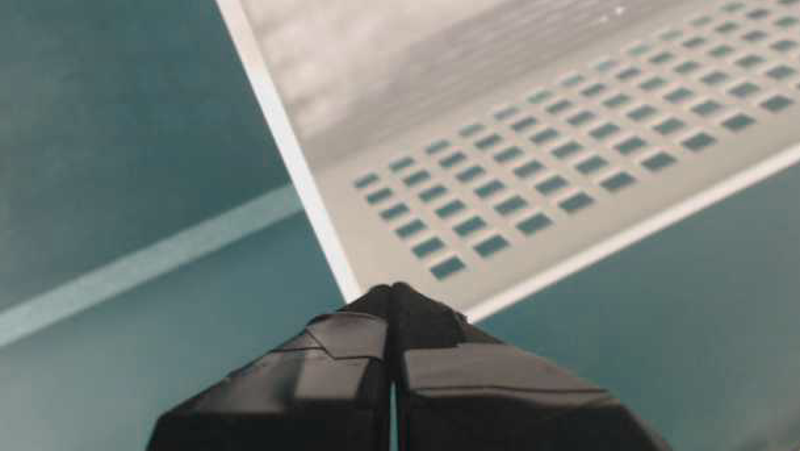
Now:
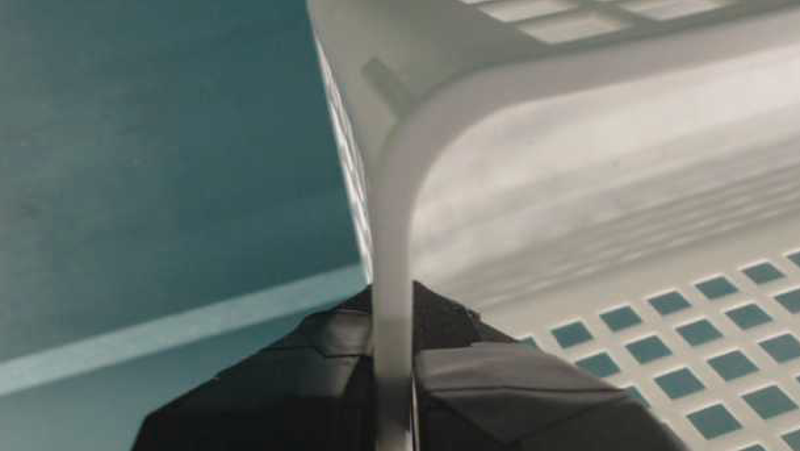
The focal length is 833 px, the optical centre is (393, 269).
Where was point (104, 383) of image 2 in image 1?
[32, 373]
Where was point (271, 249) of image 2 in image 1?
[160, 209]
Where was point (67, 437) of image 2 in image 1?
[9, 435]
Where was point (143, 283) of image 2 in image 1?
[48, 266]
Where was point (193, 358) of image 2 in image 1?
[112, 331]
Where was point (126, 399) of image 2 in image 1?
[57, 385]
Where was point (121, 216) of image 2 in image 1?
[12, 204]
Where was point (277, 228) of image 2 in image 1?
[161, 188]
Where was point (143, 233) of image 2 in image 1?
[37, 217]
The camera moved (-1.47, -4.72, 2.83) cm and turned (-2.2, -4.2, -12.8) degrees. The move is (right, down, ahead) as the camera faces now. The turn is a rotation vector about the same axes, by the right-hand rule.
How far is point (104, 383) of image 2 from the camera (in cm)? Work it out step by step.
Same point in image 1: (32, 373)
Lens distortion: small
Without the rotation = (32, 373) rotated by (2.2, 4.2, 12.8) degrees = (93, 265)
Parallax in y = 265 - 383 = -118 px
Pixels from centre = 265 - 269 = -4 px
Depth = (focal length × move down - pixels from centre × move ahead) / parallax = (833 × (-4.72) - (-4) × 2.83) / (-118) = (-3931.76 - (-11.32)) / (-118) = -3920.44 / (-118) = 33.2 cm
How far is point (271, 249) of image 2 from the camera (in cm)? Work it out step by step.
Same point in image 1: (160, 209)
Lens distortion: small
Without the rotation = (160, 209) rotated by (2.2, 4.2, 12.8) degrees = (245, 135)
Parallax in y = 135 - 249 = -114 px
Pixels from centre = 135 - 269 = -134 px
Depth = (focal length × move down - pixels from centre × move ahead) / parallax = (833 × (-4.72) - (-134) × 2.83) / (-114) = (-3931.76 - (-379.22)) / (-114) = -3552.54 / (-114) = 31.2 cm
